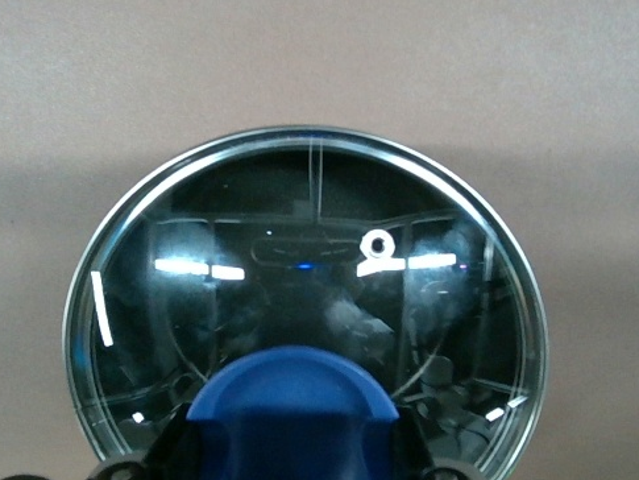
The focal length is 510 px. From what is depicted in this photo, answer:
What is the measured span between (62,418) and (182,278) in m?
0.15

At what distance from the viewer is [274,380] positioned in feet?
0.47

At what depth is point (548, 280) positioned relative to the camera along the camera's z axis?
0.26 metres

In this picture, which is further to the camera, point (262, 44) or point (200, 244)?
point (262, 44)

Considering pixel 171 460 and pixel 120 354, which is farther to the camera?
pixel 120 354

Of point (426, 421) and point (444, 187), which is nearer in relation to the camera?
point (444, 187)

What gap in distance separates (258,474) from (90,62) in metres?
0.20

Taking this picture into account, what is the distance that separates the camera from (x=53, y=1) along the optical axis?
0.24 m

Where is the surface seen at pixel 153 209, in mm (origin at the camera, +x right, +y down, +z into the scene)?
(-59, -11, 184)

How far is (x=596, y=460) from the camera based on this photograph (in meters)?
0.28

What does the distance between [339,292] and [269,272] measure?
0.03 meters

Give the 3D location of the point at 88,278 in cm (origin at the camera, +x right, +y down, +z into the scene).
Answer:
(-8.2, 1.4, 18.2)

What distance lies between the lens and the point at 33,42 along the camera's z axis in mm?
241

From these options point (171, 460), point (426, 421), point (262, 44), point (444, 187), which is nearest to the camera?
point (171, 460)

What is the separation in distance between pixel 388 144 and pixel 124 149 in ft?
0.45

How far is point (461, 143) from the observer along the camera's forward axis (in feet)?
0.81

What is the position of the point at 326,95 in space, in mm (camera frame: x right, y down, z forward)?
(3, -68, 242)

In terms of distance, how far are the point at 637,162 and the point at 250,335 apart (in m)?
0.20

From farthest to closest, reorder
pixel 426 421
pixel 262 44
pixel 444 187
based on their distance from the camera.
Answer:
1. pixel 262 44
2. pixel 426 421
3. pixel 444 187

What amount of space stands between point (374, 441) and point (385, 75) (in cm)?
16.6

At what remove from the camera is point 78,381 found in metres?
0.19

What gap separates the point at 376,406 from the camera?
141mm

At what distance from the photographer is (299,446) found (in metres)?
0.14
